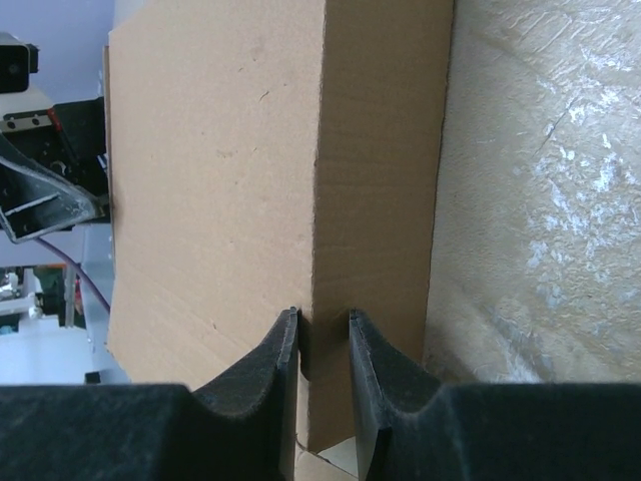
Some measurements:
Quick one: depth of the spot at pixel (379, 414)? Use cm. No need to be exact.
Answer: 8 centimetres.
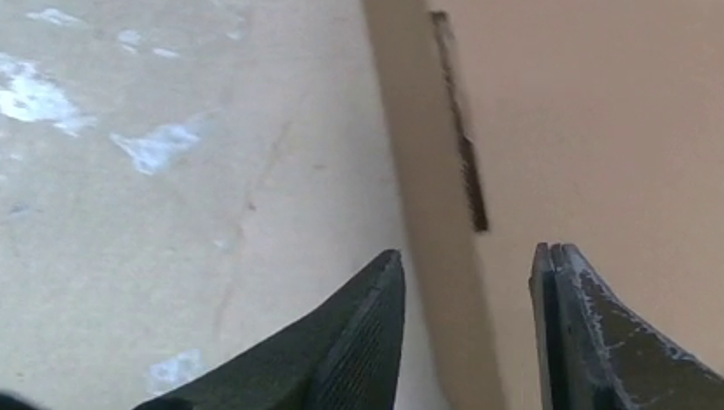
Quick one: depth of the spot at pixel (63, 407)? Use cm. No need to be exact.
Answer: 24 centimetres.
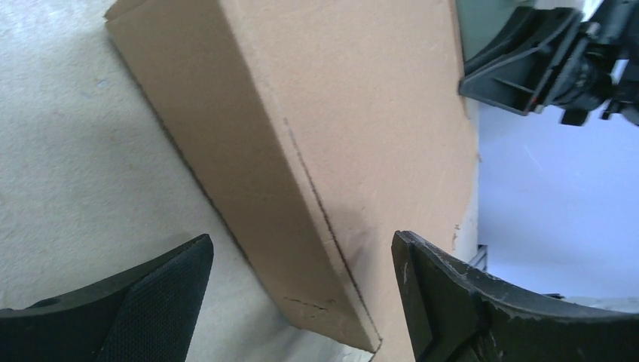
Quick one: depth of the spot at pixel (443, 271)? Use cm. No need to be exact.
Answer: 9 centimetres.
